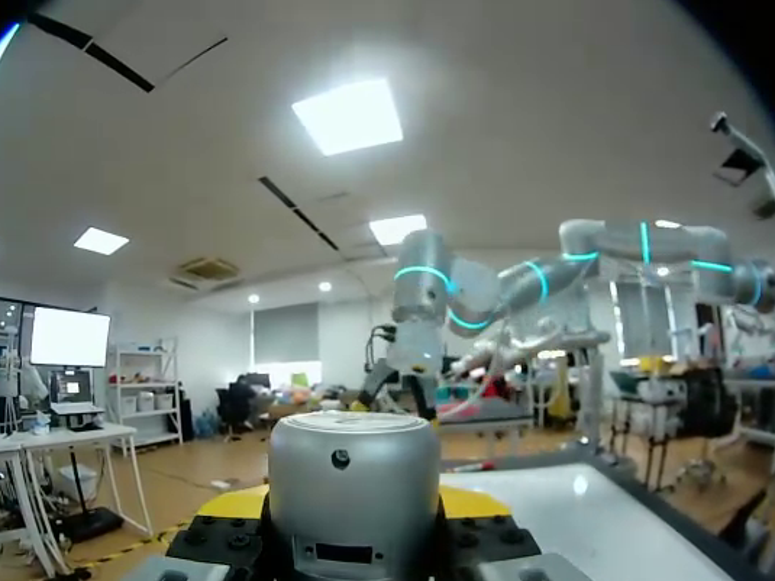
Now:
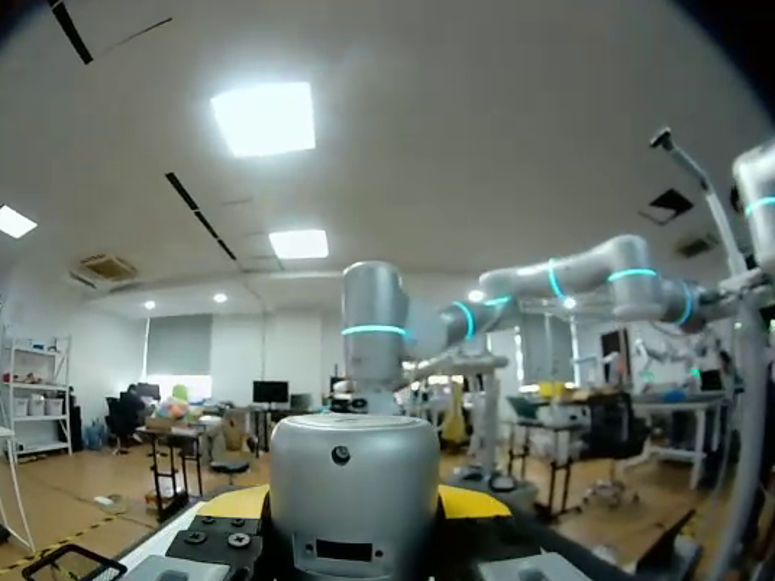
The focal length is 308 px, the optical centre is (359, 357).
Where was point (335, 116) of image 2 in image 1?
[416, 107]
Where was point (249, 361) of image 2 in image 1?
[358, 345]
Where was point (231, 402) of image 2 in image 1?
[342, 385]
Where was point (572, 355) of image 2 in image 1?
[669, 327]
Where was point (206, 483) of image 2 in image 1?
hidden
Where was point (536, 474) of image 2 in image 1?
[636, 451]
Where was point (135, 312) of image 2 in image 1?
[239, 307]
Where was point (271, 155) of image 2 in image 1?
[361, 150]
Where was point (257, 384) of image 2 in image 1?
[367, 367]
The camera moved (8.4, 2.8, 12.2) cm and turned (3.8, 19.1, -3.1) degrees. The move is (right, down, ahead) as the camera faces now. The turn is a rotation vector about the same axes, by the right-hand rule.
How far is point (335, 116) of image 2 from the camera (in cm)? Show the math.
Same point in image 1: (416, 107)
Lens distortion: too large to triangulate
Depth ≈ 149.8 cm
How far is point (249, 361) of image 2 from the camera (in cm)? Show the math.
Same point in image 1: (358, 345)
Lens distortion: small
With the camera's turn undone = (358, 345) rotated by (-3.8, -19.1, 3.1) degrees = (251, 363)
Parallax in x = 251 − 249 = 2 px, too small to triangulate
Depth ≈ 485.9 cm
